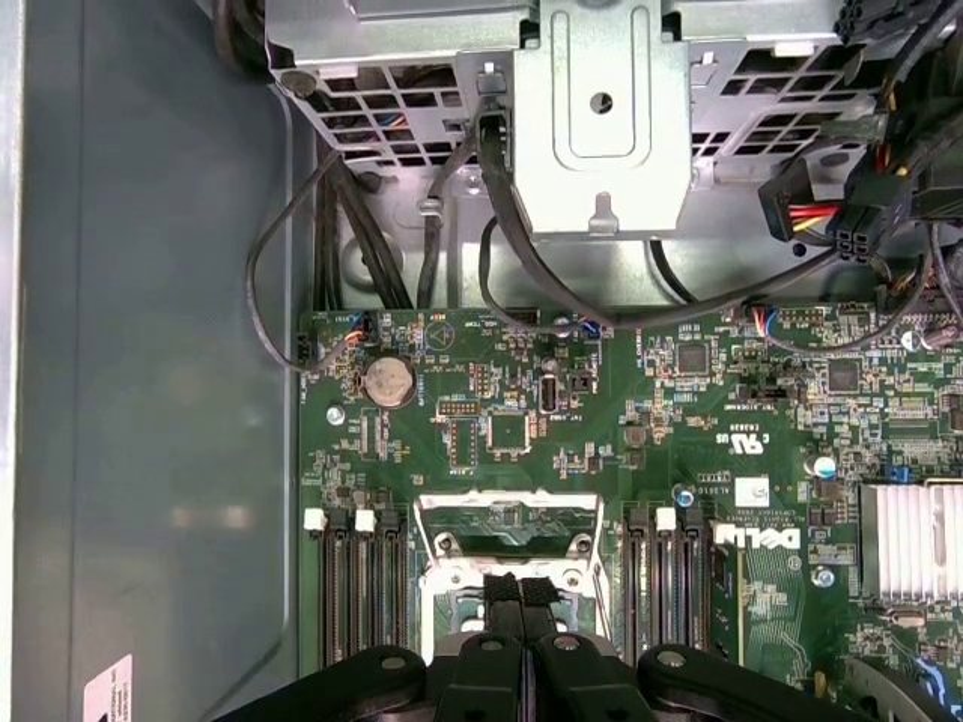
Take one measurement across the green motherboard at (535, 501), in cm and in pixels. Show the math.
Physical size ≈ 22.6 cm
Edge pixels: (300, 493), (861, 513)
Size in pixels = √((861 − 300)² + (513 − 493)²) = 561 px
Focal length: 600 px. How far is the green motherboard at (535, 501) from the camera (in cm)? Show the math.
Depth = focal length × physical size / size in pixels = 600 × 22.6 / 561 = 24.2 cm
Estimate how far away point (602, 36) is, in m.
0.163
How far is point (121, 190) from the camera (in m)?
0.149
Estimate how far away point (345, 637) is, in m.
0.244
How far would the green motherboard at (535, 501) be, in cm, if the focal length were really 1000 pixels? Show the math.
Depth = focal length × physical size / size in pixels = 1000 × 22.6 / 561 = 40.3 cm
